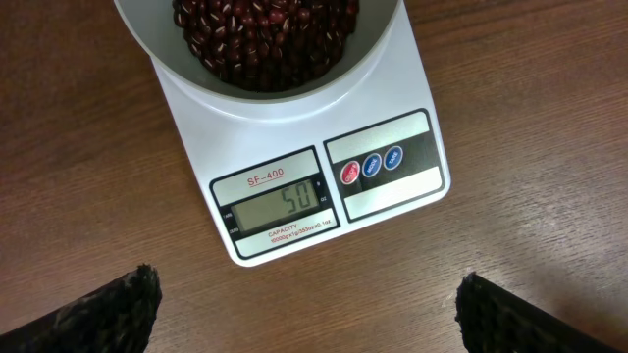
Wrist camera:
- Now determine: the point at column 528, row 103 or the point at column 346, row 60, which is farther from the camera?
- The point at column 528, row 103.
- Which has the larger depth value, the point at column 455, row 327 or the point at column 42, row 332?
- The point at column 455, row 327.
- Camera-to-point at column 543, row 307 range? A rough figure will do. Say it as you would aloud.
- Nine inches.
